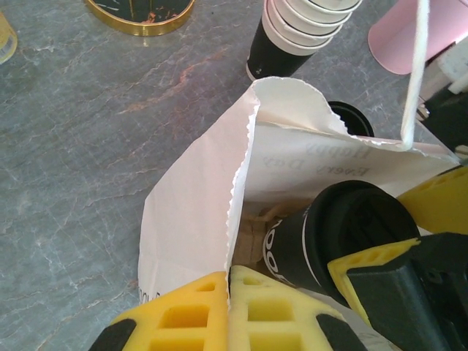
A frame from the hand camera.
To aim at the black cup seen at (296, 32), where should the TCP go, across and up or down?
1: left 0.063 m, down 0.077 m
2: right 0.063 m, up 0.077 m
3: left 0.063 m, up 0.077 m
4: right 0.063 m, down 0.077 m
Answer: 2
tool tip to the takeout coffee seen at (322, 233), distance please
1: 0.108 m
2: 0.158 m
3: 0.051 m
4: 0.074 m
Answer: 1
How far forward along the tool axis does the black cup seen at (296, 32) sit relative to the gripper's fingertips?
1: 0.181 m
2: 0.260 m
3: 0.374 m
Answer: 2
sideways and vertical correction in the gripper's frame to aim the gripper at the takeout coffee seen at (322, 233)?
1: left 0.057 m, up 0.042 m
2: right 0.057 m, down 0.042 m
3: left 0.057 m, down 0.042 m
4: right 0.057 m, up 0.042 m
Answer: 2
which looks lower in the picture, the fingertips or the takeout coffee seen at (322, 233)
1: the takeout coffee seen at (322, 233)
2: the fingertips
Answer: 2
